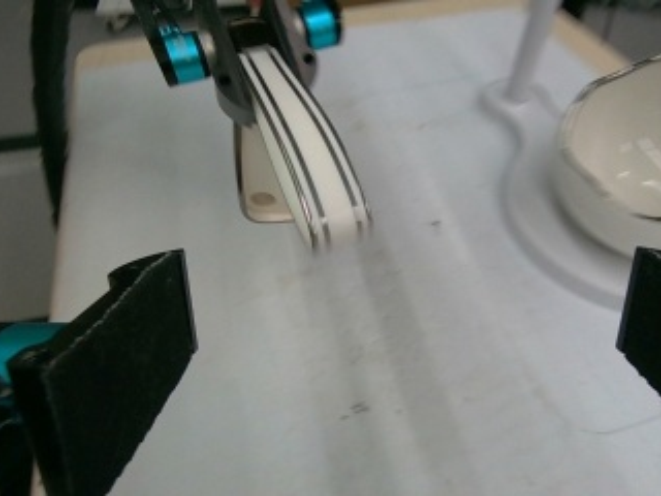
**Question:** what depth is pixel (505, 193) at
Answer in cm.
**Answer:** 33.6

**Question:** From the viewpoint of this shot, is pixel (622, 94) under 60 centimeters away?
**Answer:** yes

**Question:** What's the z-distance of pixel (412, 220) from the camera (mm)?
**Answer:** 330

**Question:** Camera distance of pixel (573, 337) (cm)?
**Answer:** 26.5

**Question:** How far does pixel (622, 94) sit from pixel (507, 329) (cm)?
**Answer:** 17.5

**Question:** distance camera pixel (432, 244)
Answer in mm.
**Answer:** 314

